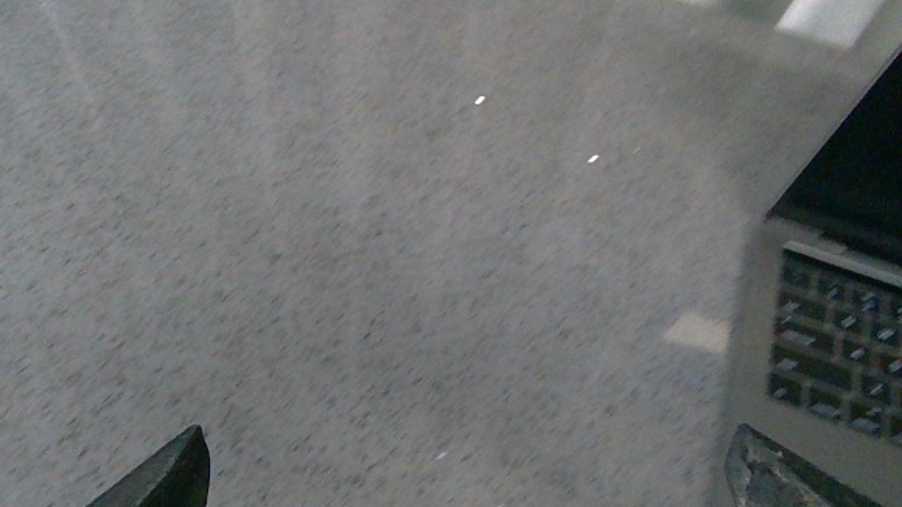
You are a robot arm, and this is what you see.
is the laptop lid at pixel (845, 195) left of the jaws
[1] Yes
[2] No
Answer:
2
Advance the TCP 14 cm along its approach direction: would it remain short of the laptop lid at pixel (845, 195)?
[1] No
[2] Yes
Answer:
2
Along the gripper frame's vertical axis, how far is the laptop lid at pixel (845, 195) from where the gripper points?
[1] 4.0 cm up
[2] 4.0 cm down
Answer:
2
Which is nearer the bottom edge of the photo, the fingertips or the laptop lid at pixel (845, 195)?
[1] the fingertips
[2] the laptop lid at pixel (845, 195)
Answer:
1
